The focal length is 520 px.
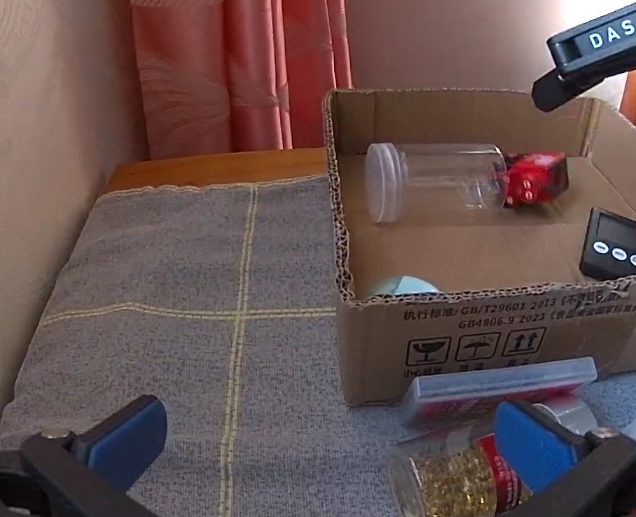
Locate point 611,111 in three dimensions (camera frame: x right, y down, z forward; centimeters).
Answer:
(25.1, -12.9, 38.6)

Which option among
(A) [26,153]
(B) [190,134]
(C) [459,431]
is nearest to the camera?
(C) [459,431]

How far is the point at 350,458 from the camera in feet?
0.767

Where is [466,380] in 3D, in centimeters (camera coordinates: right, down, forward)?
(6.3, 5.1, 21.1)

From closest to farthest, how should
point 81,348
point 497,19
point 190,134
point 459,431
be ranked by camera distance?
point 459,431, point 81,348, point 190,134, point 497,19

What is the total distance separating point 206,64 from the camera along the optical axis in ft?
1.616

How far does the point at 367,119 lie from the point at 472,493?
310 millimetres

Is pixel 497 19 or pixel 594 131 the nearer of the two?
pixel 594 131

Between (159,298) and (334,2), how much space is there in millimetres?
563

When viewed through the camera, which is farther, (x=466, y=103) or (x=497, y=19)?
(x=497, y=19)

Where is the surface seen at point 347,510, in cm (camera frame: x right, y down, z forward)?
(1.3, 11.4, 21.7)

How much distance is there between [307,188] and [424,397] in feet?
0.802

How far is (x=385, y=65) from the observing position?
1056 millimetres

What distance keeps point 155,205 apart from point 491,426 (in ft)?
0.995

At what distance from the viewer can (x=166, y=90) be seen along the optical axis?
516mm

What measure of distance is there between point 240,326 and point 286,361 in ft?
0.127

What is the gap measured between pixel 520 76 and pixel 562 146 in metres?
0.761

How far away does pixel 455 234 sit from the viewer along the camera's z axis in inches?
13.61

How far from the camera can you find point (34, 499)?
0.079 metres

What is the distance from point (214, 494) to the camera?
225mm

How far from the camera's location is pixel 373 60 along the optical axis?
3.433 ft

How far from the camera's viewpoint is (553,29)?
1.010m

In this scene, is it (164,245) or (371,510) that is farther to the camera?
(164,245)
